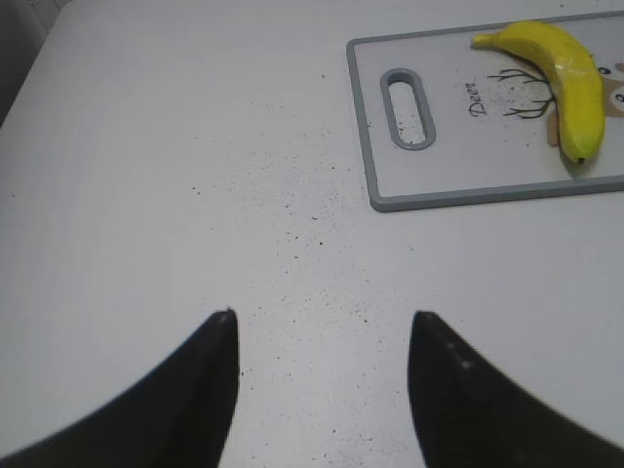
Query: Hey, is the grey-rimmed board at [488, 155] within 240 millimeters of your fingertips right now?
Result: no
